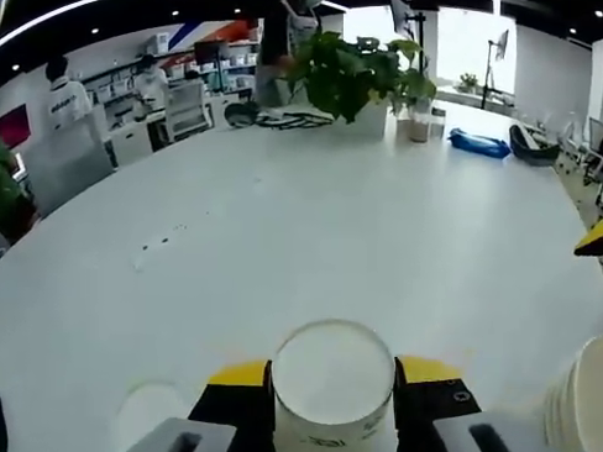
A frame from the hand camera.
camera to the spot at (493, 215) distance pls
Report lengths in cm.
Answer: About 32.1 centimeters from the camera.
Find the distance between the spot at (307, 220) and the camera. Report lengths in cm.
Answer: It's 34.7 centimeters away.
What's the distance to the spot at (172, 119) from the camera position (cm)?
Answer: 236.0 centimeters.
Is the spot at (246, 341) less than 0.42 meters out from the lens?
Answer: Yes
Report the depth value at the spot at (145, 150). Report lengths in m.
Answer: I'd say 2.225 meters.
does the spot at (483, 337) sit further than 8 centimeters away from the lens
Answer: Yes
